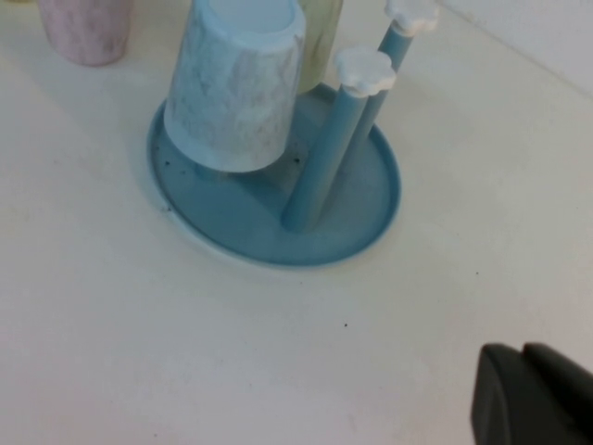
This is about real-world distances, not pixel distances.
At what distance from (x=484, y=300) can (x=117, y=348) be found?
253 mm

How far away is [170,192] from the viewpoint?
0.382 meters

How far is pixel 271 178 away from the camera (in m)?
0.413

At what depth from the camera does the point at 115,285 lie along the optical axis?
1.107ft

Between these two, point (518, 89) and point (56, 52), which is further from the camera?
point (518, 89)

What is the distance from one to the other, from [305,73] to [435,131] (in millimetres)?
169

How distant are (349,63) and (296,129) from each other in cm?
16.7

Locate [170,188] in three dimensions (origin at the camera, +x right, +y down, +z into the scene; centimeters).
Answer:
(-8.5, -3.1, 38.3)

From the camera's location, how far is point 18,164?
365 mm

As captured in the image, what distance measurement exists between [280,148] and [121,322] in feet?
0.458

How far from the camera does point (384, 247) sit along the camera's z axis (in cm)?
41.0

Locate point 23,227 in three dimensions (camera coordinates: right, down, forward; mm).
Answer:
(-164, -4, 342)

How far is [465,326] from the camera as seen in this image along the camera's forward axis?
0.390m

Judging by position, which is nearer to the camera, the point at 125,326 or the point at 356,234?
the point at 125,326

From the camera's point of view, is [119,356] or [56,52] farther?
[56,52]

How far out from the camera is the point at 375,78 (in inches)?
11.16

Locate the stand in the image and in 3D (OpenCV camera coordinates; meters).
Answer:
(352, 223), at (0.042, -0.008, 0.409)

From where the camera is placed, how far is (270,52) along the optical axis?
27.5 cm
